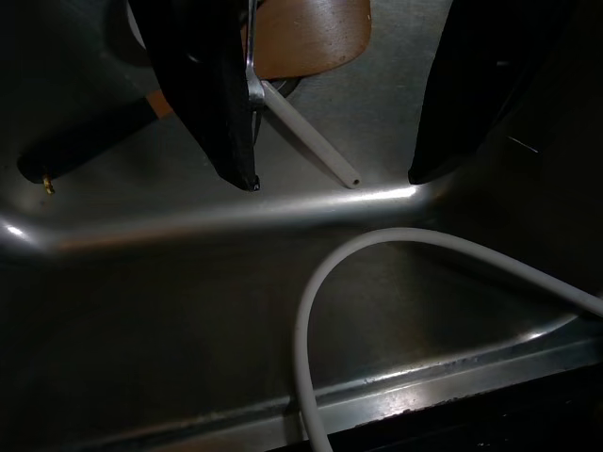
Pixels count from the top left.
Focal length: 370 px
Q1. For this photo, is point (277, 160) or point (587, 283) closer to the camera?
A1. The nearer one is point (587, 283).

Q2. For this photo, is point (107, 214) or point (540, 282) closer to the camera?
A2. The nearer one is point (540, 282).

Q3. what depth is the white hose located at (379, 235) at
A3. Estimated at 30.1 centimeters.

